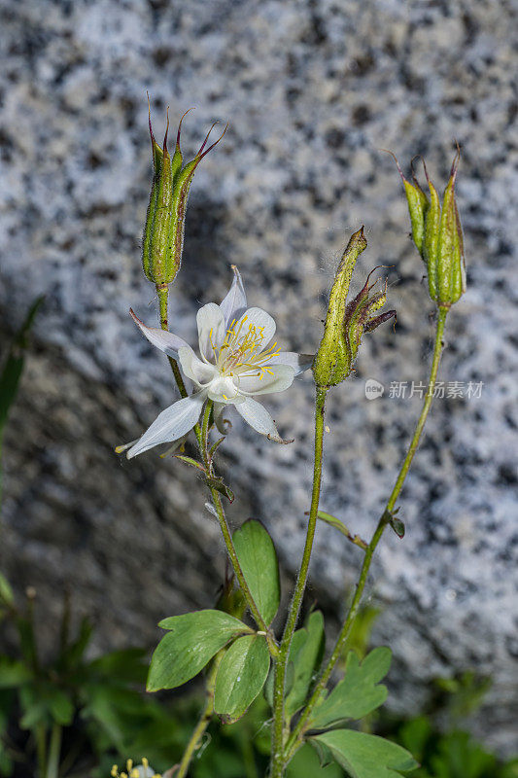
[request] Please check if the white columbine flower at (x=224, y=369)'s width goes beyond 1 cm. (yes/no)
[reply] yes
[request] At what distance from the camera does the green lobed leaf at (x=305, y=660) appear? Report lengths in cm.
[reply] 20.6
